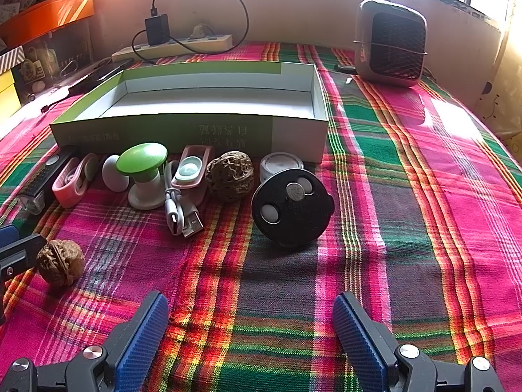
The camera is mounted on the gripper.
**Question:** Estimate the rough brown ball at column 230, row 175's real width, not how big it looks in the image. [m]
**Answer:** 0.029 metres

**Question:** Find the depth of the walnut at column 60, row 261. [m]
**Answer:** 0.114 metres

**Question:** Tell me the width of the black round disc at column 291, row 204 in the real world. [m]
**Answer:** 0.041 metres

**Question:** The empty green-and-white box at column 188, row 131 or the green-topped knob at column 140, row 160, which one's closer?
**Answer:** the green-topped knob

